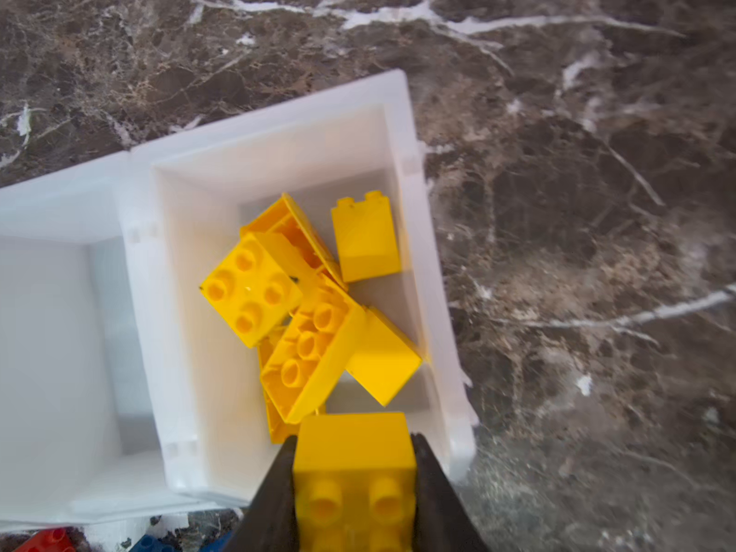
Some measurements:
The z-distance from the camera to the spot at column 501, row 133 is 19.5 centimeters.
The camera sees the spot at column 234, row 213 at a depth of 19.1 centimeters.
As the crow flies, the spot at column 499, row 516 to the spot at column 2, row 309 is 31.7 centimeters.
The estimated distance from the spot at column 569, row 496 to the spot at column 620, row 256 is 13.8 centimeters.
Between the spot at column 718, row 404 and the spot at column 501, row 133, the distance is 19.1 centimeters.
The camera's distance to the spot at column 620, row 256 comes out to 19.1 centimeters.
The spot at column 499, row 516 sits 19.8 centimeters from the camera.
